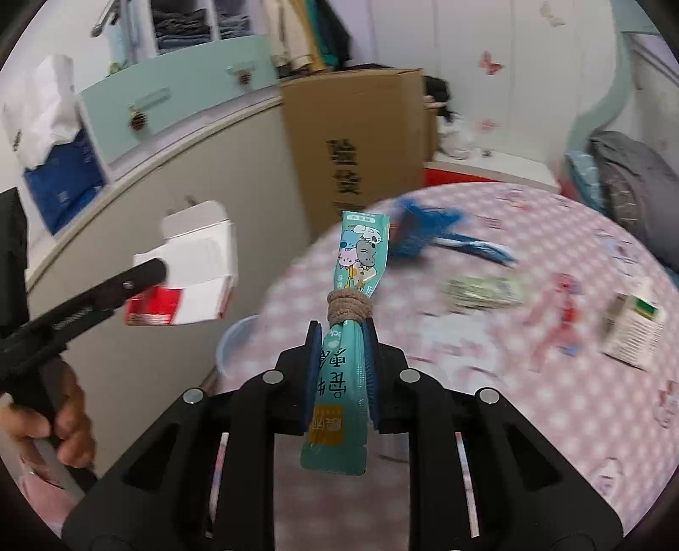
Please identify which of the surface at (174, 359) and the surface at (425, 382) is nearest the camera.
surface at (425, 382)
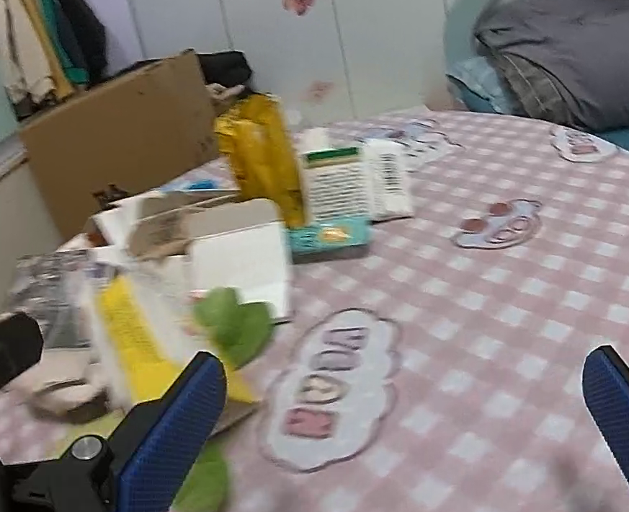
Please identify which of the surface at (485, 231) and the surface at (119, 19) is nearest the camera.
surface at (485, 231)
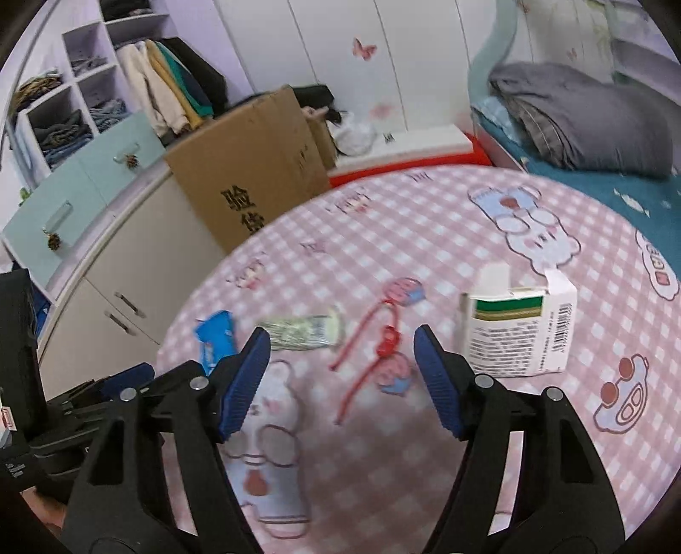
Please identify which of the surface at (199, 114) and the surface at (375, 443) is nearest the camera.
surface at (375, 443)
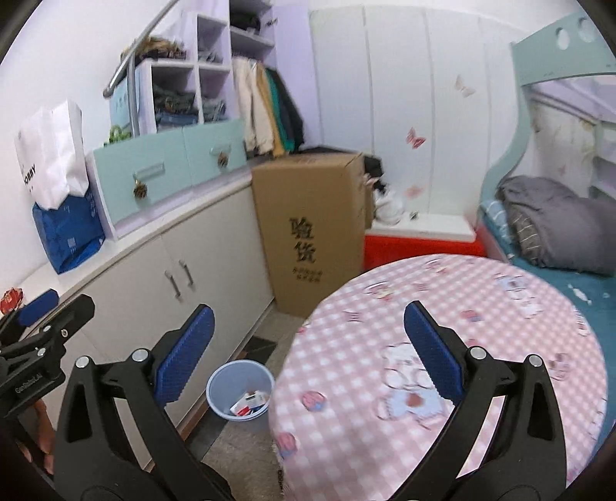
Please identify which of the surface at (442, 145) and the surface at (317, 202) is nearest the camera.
surface at (317, 202)
